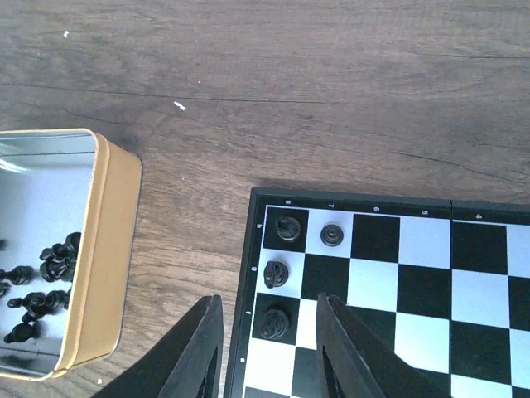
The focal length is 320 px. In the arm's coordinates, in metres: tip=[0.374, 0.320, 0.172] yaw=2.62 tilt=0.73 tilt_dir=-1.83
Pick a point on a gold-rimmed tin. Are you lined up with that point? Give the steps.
Gold-rimmed tin: at (112, 240)
Spot straight below the gripper: (312, 299)
Error right in the picture: about -0.156 m
Error up in the picture: about 0.042 m
Picture right, in the arm's axes = (cos(yaw), sin(yaw)) = (cos(2.62), sin(2.62)) = (-0.867, 0.498)
Picture up, in the arm's axes = (-sin(yaw), cos(yaw)) = (-0.498, -0.867)
Move = error right * picture right + error up * picture up = -0.156 * (-0.867, 0.498) + 0.042 * (-0.498, -0.867) = (0.114, -0.114) m
New position = tip + move = (0.374, 0.320) + (0.114, -0.114) = (0.488, 0.206) m
Length of the move = sqrt(0.114^2 + (-0.114)^2) = 0.161 m
Lined up (within 0.02 m)? 0.161 >= 0.02, so no
